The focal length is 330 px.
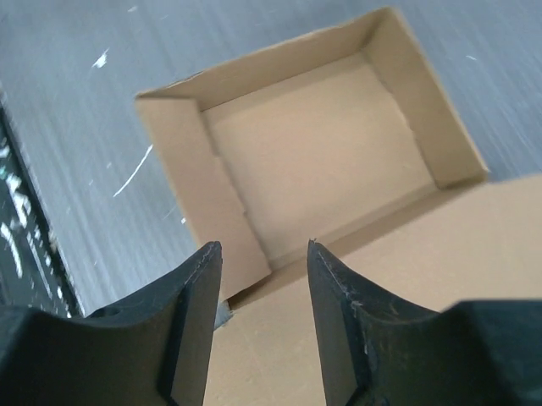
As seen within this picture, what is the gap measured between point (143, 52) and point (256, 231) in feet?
0.727

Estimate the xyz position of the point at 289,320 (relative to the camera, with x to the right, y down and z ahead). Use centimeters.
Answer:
(1.8, 8.8, 25.7)

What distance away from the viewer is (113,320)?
0.210 feet

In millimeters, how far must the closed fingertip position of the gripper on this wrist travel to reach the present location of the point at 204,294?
44

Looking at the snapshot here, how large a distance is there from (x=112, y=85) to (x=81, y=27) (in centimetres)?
7.4

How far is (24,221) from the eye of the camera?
0.302 meters

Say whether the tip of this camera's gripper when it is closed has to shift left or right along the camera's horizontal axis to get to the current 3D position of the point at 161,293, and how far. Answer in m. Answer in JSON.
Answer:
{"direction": "left", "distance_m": 0.026}

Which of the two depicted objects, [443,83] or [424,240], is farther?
[443,83]

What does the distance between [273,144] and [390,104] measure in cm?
14.1

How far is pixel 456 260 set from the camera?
288 mm

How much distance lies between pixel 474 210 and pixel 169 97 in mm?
287

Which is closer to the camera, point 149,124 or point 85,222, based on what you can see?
point 149,124

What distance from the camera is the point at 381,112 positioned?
0.361 meters

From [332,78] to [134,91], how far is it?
21.0 centimetres

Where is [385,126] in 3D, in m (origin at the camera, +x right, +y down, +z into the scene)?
(0.129, -0.087, 0.358)

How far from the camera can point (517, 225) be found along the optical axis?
299 millimetres

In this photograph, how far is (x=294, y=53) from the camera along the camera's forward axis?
0.317m

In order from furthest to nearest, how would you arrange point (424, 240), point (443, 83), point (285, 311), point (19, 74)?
point (443, 83)
point (19, 74)
point (424, 240)
point (285, 311)

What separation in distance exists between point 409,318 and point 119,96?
349 millimetres

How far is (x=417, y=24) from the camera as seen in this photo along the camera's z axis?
1.277 ft

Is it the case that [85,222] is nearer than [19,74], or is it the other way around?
[85,222]

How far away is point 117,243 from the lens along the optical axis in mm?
307

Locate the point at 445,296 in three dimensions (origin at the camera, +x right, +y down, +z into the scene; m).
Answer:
(0.154, 0.078, 0.285)

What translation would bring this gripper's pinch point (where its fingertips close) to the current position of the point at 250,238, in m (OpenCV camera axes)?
(-0.012, 0.009, 0.140)

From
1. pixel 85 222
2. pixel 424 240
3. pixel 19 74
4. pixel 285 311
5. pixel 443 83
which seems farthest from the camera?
pixel 443 83

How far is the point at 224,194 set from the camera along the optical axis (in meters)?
0.293

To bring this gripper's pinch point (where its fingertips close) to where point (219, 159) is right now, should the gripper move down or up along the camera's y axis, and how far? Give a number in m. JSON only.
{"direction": "up", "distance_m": 0.062}
